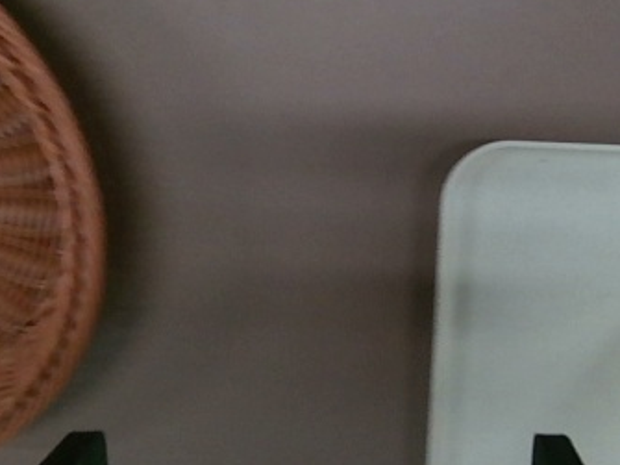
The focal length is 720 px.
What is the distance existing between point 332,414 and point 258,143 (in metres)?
0.164

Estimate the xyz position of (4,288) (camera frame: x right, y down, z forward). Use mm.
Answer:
(-168, 30, 415)

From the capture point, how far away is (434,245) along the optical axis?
38.7cm

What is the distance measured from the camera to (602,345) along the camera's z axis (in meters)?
0.388

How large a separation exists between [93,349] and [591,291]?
11.28 inches

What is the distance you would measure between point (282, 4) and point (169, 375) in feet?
0.726

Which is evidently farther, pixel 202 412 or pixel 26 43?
pixel 202 412

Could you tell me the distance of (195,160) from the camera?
1.287ft

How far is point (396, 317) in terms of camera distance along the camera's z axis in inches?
15.84

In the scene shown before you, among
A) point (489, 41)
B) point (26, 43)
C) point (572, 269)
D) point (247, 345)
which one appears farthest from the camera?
point (247, 345)

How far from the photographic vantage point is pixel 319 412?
16.79 inches

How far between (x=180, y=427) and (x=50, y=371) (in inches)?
3.79

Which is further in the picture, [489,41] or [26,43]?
[489,41]

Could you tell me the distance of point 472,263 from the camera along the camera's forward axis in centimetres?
38.5

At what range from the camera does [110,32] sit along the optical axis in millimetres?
379

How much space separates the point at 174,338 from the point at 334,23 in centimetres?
20.0

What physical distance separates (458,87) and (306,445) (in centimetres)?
22.8

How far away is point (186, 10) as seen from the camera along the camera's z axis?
0.370 m

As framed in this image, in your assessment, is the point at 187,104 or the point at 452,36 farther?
the point at 187,104

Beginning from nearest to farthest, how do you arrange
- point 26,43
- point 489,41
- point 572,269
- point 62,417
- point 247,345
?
point 26,43 < point 489,41 < point 572,269 < point 247,345 < point 62,417

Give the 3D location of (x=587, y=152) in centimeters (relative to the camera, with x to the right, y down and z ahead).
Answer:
(14.4, -4.1, 35.9)

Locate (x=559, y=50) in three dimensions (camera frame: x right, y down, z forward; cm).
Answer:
(12.6, -9.1, 34.8)

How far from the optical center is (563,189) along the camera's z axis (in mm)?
366
